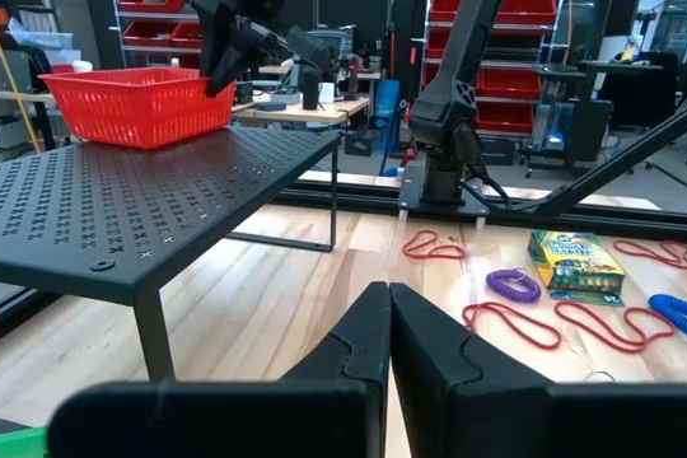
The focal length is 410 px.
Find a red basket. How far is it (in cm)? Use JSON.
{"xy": [138, 107], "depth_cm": 33.1}
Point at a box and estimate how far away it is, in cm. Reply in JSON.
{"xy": [582, 272], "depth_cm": 41.8}
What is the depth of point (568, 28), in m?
3.589
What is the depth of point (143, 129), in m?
0.343
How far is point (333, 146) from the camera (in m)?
0.426
